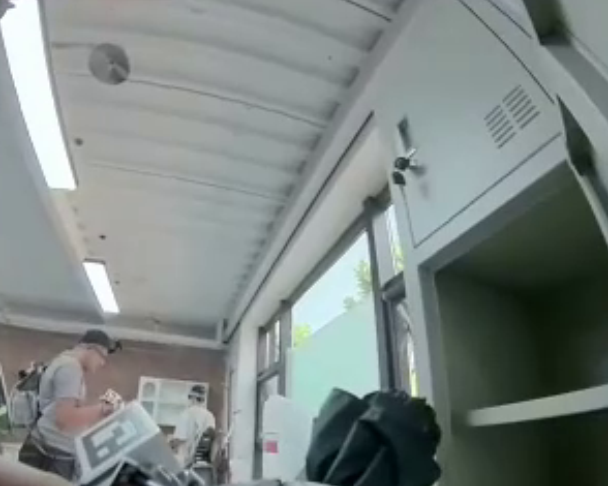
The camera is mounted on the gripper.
**Question:** Which of pixel (216,333) and pixel (375,255) is at the greater distance from the camera?
**Answer:** pixel (216,333)

**Question:** distance camera pixel (296,189)
A rough figure will do.
**Answer:** approximately 2.5 m

**Question:** What distance is there between pixel (342,209) and pixel (296,189)? A rough figure will do.
**Answer:** approximately 0.4 m

**Question:** How much distance separates the camera from pixel (542,127)? A rough figure will do.
**Answer:** approximately 0.3 m

